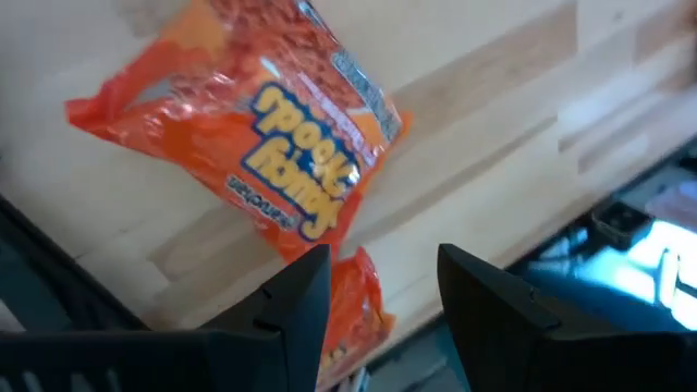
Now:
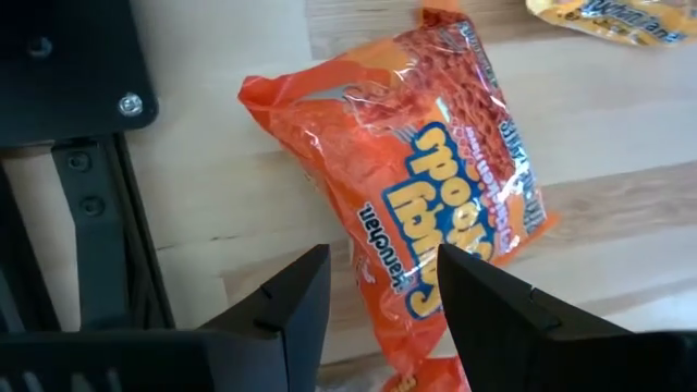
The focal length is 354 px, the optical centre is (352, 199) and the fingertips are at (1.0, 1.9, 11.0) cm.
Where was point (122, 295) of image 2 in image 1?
[58, 311]
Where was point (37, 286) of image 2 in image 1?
out of view
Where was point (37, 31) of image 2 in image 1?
out of view
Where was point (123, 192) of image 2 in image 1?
[11, 229]
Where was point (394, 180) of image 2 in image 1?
[248, 147]
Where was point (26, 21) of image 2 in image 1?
out of view
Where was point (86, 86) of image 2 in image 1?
out of view
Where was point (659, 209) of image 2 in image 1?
[506, 74]
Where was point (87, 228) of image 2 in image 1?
out of view
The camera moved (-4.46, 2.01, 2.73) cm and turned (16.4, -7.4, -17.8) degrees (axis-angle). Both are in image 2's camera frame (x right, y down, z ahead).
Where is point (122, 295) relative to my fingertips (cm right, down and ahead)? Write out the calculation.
Same point in image 1: (58, 311)
Lens distortion: small
Without the rotation = (58, 311) rotated by (-16.4, 7.4, 17.8) degrees = (70, 322)
Shift in x = 70 - 122 = -52 px
Pixels from centre = 70 - 352 = -282 px
Depth = (focal length · move right - pixels from centre · move ahead) / shift = (354 · (-4.46) - (-282) · 2.73) / (-52) = (-1578.84 - (-769.86)) / (-52) = -808.98 / (-52) = 15.6 cm
Right of the camera ≈ -10.3 cm
Down from the camera ≈ 4.3 cm
From the fingertips = (right, down, depth) - fingertips = (-10.3, 4.3, 15.6) - (1.0, 1.9, 11.0) = (-11.3, 2.4, 4.6) cm
If I closed now, would that point be between the fingertips? no
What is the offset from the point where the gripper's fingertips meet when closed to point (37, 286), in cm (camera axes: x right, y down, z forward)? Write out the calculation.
Same point in image 1: out of view, so can't triangulate
Estimated depth ≈ 16.8 cm
Right of the camera ≈ -15.2 cm
Down from the camera ≈ 4.2 cm
From the fingertips = (right, down, depth) - fingertips = (-15.2, 4.2, 16.8) - (1.0, 1.9, 11.0) = (-16.2, 2.3, 5.8) cm
If I closed now, would that point be between the fingertips? no
